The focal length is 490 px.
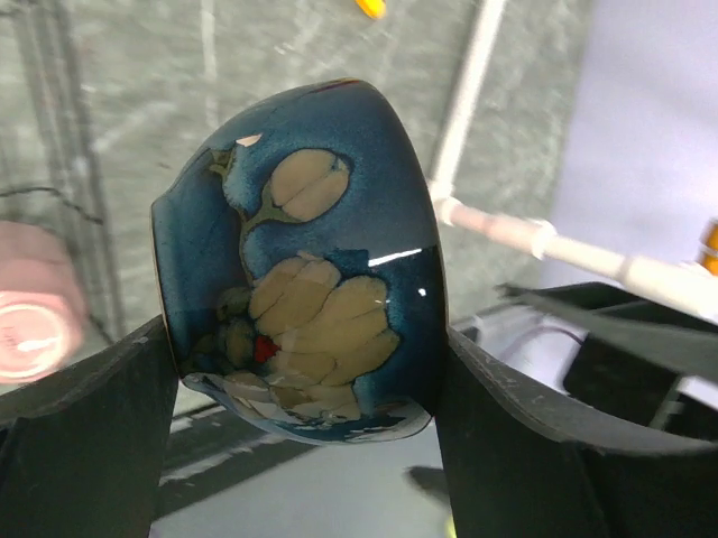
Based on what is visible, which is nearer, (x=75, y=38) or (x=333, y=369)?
(x=333, y=369)

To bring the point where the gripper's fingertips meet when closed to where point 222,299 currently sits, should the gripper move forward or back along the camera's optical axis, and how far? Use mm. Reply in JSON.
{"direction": "back", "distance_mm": 33}

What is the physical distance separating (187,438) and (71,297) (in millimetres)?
288

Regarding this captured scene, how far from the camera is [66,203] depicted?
37.6 centimetres

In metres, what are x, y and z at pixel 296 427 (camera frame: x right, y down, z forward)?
(-0.016, 0.041, 0.125)

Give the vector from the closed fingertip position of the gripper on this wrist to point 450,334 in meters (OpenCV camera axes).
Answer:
(0.038, -0.002, -0.023)

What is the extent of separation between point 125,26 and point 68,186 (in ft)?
0.44

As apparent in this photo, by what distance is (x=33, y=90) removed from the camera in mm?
340

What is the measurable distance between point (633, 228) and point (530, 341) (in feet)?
0.90

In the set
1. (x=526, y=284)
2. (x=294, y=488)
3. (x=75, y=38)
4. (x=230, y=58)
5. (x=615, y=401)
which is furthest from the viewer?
(x=526, y=284)

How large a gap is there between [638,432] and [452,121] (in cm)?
56.6

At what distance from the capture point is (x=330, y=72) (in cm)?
49.0

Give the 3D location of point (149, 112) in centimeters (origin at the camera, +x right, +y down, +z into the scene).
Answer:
(-17.6, -13.1, 39.5)

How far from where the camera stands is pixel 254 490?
1.964 ft

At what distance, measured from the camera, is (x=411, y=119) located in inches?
22.72

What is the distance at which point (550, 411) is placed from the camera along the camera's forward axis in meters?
0.08

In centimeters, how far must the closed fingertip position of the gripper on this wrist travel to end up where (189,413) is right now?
42.0

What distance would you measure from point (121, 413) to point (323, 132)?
3.01 inches

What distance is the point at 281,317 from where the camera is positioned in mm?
112

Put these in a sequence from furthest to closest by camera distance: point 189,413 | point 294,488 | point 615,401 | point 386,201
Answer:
1. point 294,488
2. point 189,413
3. point 615,401
4. point 386,201

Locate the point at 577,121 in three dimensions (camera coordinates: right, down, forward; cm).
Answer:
(34.8, -23.6, 79.5)

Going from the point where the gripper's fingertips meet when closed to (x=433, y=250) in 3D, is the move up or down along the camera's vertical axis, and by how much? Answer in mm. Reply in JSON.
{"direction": "up", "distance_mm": 23}

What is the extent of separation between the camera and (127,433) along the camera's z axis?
3.81 inches

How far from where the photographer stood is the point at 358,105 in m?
0.12

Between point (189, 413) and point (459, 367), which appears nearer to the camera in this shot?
point (459, 367)

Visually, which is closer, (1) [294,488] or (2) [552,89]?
(1) [294,488]

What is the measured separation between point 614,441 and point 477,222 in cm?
50.8
